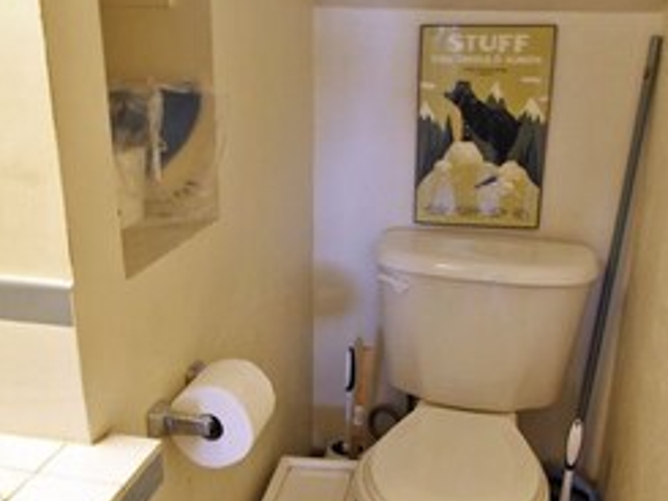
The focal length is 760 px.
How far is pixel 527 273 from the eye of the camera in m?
1.68

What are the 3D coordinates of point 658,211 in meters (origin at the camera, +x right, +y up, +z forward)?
(0.66, 0.07, 1.57)

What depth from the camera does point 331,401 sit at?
2178 millimetres

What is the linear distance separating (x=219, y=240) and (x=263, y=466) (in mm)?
594

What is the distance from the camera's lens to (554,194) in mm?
1889

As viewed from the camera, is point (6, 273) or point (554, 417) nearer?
point (6, 273)

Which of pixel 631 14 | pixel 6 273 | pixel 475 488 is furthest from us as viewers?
pixel 631 14

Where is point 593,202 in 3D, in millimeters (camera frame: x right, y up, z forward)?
(630, 108, 1868)

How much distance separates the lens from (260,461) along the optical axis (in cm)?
167

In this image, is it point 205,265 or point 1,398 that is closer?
point 1,398

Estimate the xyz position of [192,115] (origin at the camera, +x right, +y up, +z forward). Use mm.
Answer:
(-232, 216, 1294)

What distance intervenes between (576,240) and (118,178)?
1.18 meters

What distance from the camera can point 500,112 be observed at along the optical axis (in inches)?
73.5

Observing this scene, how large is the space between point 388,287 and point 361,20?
2.10 feet

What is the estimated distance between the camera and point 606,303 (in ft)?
6.14

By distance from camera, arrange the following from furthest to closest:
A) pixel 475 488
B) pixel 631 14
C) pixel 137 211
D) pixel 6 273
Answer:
pixel 631 14 → pixel 475 488 → pixel 137 211 → pixel 6 273

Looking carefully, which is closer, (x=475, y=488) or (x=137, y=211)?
(x=137, y=211)

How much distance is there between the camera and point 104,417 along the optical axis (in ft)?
3.22

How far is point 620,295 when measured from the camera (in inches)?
74.7

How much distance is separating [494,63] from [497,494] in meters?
0.99

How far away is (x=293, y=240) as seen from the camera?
6.04ft

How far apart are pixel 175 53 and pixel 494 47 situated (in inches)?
32.8

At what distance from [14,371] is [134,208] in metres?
0.36
